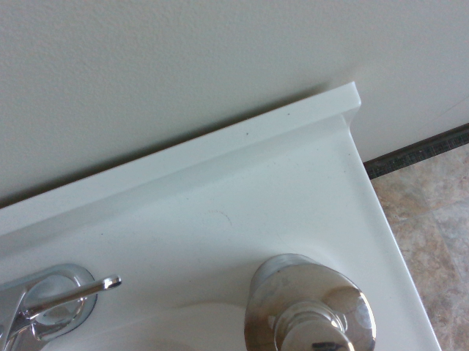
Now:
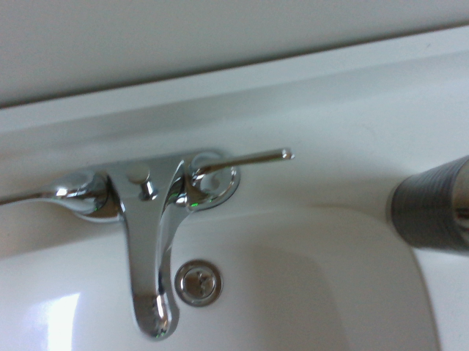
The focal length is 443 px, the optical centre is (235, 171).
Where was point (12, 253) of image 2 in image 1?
out of view
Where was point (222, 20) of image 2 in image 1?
[12, 158]
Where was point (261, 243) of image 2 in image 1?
out of view
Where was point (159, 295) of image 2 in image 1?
out of view
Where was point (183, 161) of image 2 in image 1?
[26, 292]
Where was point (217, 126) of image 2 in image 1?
[66, 240]
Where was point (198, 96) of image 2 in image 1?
[19, 228]
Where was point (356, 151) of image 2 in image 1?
[213, 240]
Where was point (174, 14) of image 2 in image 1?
out of view
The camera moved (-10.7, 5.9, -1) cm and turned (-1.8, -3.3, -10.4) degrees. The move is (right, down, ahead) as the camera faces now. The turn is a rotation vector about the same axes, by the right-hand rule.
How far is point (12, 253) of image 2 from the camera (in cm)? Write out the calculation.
Match in image 1: out of view, so can't triangulate
Depth ≈ 37.9 cm
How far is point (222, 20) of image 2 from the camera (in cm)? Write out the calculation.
Match in image 1: (12, 158)
Lens distortion: small
With the camera's turn undone = (12, 158) rotated by (1.8, 3.3, 10.4) degrees = (49, 108)
Parallax in x = 49 − 222 = -173 px
Pixels from centre = 49 − 235 = -186 px
Depth = (focal length × move right − pixels from centre × move ahead) ÷ parallax = (443 × (-10.7) − (-186) × (-1)) ÷ (-173) = (-4740.1 − 186) ÷ (-173) = -4926.1 ÷ (-173) = 28.5 cm
